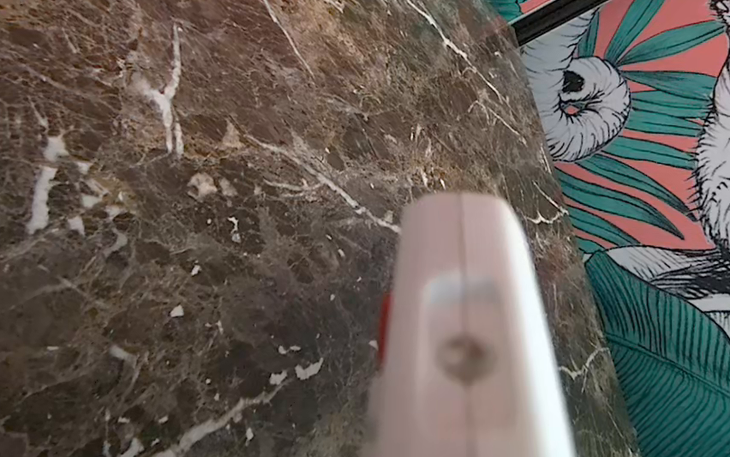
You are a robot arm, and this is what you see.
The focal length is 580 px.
Input: What's the range from the camera to the point at (309, 340)? Roughly is fine.
Output: Roughly 322 mm
Input: Kindly provide the distance between the point at (309, 340) and the point at (176, 99). Roughly is fine.
Output: Roughly 134 mm
Input: So how far away from us is the point at (528, 176) in this picture? Roughly is fine.
Output: Roughly 697 mm
Input: What's the camera's distance to the point at (0, 326)? Roughly is fine.
Output: Roughly 215 mm
Input: From the camera, how far is the point at (176, 99)? Roughly is fine.
Output: Roughly 297 mm
